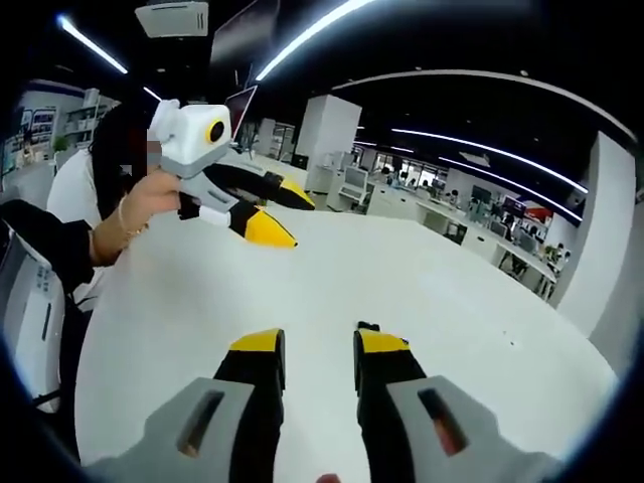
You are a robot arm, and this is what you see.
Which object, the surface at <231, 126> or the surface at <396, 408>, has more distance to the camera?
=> The surface at <231, 126>
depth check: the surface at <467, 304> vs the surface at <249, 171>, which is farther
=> The surface at <467, 304>
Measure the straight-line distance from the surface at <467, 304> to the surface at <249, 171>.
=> 52.1 cm
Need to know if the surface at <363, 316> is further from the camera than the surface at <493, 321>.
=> No
